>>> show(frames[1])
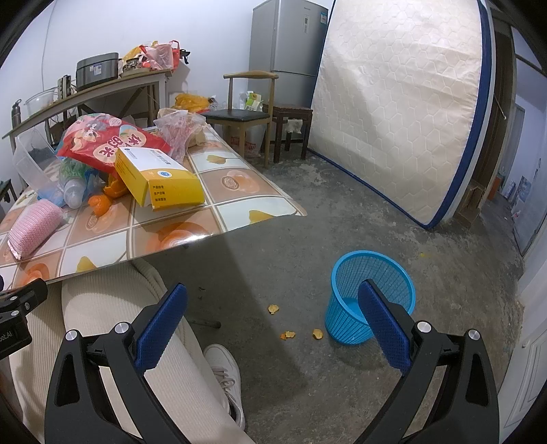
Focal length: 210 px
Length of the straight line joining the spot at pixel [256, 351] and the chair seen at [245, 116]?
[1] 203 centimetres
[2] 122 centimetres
2
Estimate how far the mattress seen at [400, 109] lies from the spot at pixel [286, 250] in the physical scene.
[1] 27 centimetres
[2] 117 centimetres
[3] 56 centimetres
2
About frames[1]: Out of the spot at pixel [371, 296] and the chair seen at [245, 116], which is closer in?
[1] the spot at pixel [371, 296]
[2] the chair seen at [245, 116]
1
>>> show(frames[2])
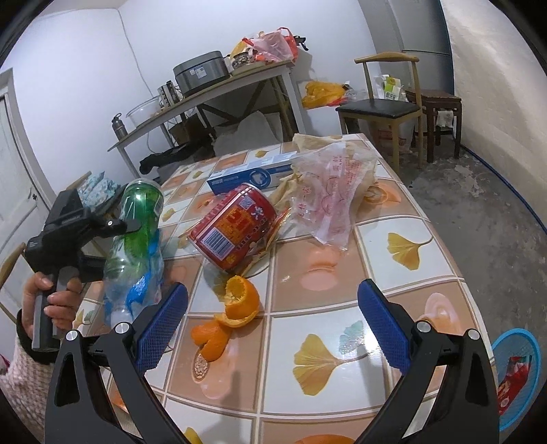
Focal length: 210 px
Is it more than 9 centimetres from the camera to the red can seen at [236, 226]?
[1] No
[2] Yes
2
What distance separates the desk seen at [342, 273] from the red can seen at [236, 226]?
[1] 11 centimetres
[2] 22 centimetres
1
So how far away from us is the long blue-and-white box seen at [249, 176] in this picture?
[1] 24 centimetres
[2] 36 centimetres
2
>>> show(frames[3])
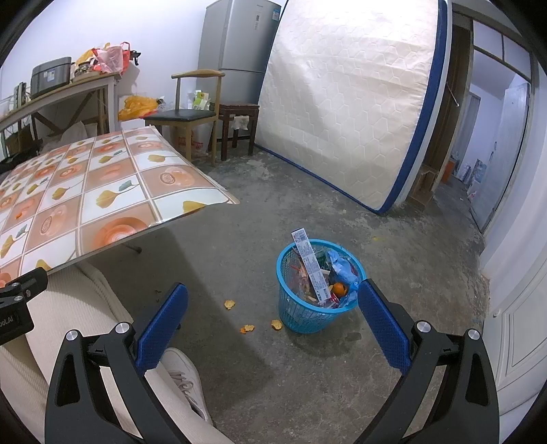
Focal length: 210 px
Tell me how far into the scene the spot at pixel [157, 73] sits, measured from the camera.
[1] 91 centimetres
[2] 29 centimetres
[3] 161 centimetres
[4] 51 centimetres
3
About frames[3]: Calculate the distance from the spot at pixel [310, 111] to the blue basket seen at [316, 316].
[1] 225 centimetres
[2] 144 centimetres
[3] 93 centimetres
2
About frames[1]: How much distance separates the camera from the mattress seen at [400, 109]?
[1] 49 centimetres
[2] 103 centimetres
2
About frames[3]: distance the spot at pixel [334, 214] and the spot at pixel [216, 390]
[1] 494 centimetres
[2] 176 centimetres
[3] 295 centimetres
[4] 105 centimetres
4
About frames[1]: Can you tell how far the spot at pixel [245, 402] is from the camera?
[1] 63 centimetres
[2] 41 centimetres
2
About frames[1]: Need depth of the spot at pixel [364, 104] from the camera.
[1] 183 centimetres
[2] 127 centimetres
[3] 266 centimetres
2
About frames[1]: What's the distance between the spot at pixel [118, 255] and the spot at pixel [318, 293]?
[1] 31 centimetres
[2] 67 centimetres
2
